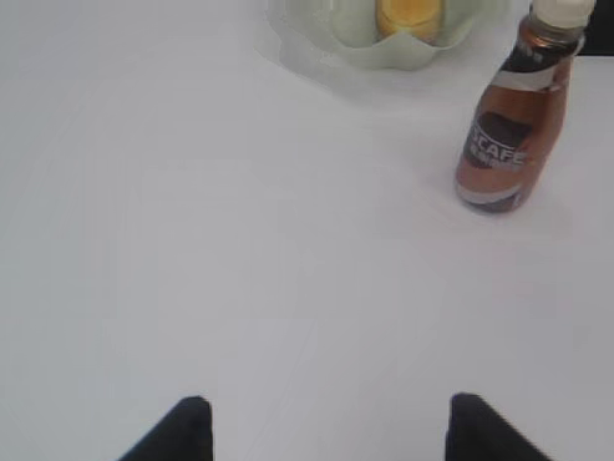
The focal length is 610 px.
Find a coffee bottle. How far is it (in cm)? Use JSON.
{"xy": [516, 115], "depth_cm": 37.5}
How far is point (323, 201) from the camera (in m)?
0.445
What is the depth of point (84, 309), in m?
0.390
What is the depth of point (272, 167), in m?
0.462
